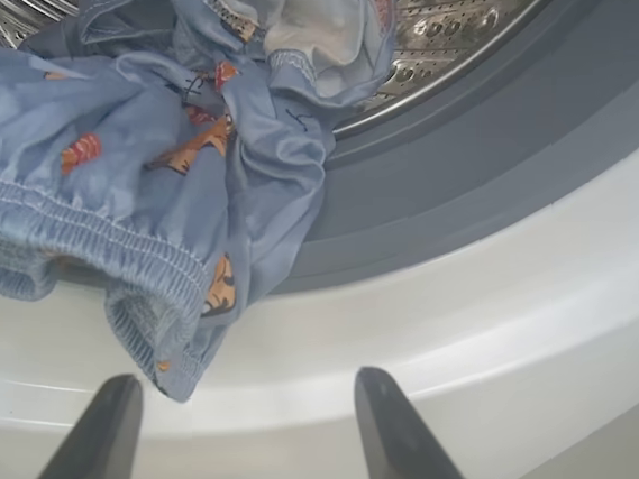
### Check the photo: how much farther is the white lip at x=309, y=371 than the spot at x=253, y=129?
4.8 cm.

### Calculate the distance from the spot at x=320, y=319 to the white lip at x=309, y=371.
3.6 cm.

### For my depth test, please say which of the spot at x=84, y=357 and the hanging cloth at x=182, y=322 is the farther object.
The spot at x=84, y=357.

### Give me the difference in range between the spot at x=299, y=341 and the spot at x=103, y=325, the first being farther.
3.5 cm.

